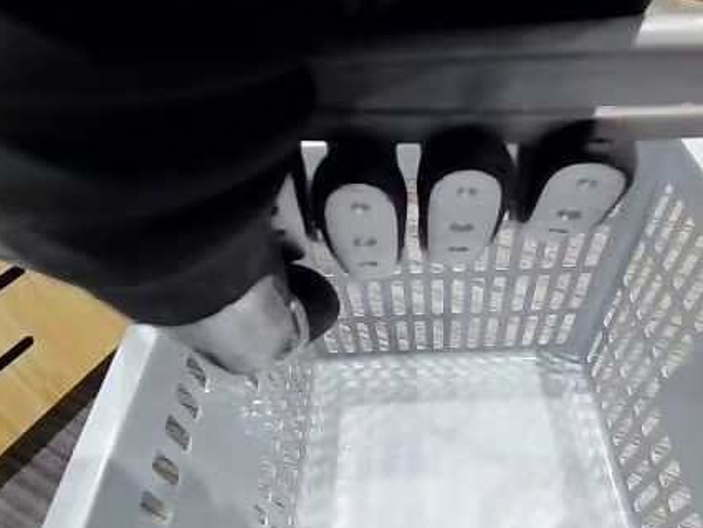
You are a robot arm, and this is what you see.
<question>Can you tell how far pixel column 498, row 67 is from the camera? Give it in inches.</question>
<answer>I'd say 2.8 inches.</answer>
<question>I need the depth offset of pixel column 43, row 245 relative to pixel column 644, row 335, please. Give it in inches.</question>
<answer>Roughly -8.8 inches.</answer>
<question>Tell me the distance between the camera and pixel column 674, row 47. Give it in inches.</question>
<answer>Somewhere near 2.7 inches.</answer>
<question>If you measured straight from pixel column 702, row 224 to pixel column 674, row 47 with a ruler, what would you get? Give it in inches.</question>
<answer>About 7.8 inches apart.</answer>
